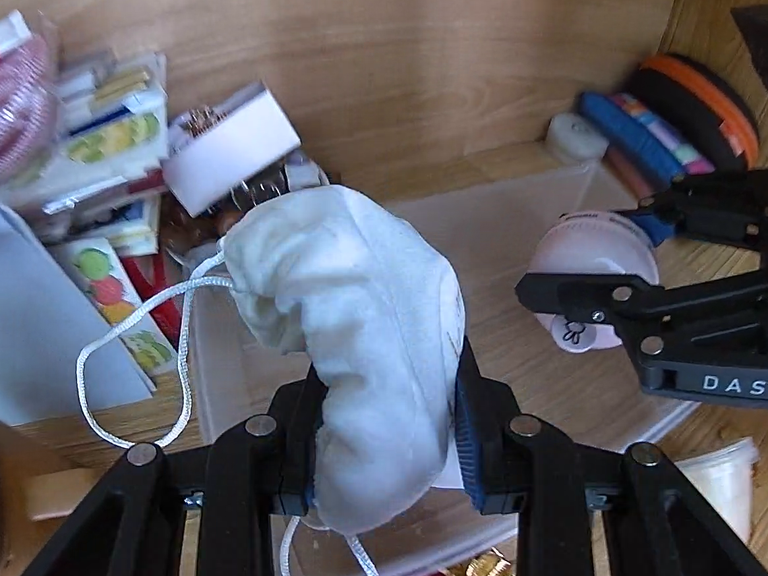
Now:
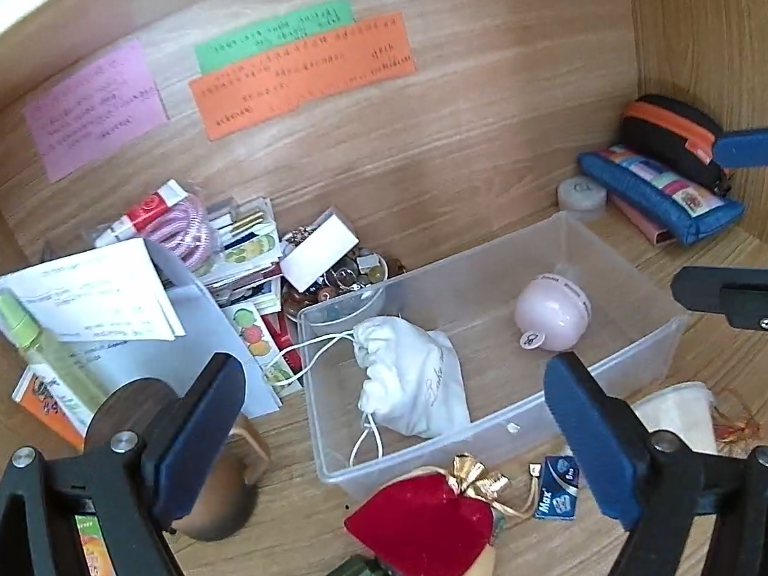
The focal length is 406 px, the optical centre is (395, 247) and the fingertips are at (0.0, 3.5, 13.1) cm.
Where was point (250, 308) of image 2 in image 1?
[103, 247]
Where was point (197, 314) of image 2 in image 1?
[6, 263]
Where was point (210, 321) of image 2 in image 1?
[29, 274]
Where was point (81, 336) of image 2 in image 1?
out of view
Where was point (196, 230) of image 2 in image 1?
[26, 99]
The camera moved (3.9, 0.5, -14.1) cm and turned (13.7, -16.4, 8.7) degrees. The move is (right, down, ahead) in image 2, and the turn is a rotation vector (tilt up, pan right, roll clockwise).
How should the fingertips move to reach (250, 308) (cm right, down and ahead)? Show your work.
In image 1: (103, 247)
Lens distortion: large, but it has little effect on this depth
With the camera's turn undone = (103, 247) rotated by (-13.7, 16.4, -8.7) degrees = (255, 371)
Disparity in y = 371 − 308 = 63 px
Pixels from centre = 371 − 247 = 124 px
Depth = (focal length × move down − pixels from centre × move ahead) / disparity = (406 × 0.5 − 124 × (-14.1)) / 63 = (203 − (-1748.4)) / 63 = 1951.4 / 63 = 31.0 cm
Right of the camera ≈ -11.7 cm
Down from the camera ≈ 4.9 cm
From the fingertips = (right, down, depth) − fingertips = (-11.7, 4.9, 31.0) − (0.0, 3.5, 13.1) = (-11.7, 1.4, 17.9) cm
Would the fingertips close on that exact spot? no
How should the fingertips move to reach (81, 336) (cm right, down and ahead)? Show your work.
In image 1: out of view, so can't triangulate
Estimated depth ≈ 22.6 cm
Right of the camera ≈ -23.0 cm
Down from the camera ≈ 6.5 cm
From the fingertips = (right, down, depth) − fingertips = (-23.0, 6.5, 22.6) − (0.0, 3.5, 13.1) = (-23.0, 3.0, 9.5) cm
Would the fingertips close on that exact spot? no
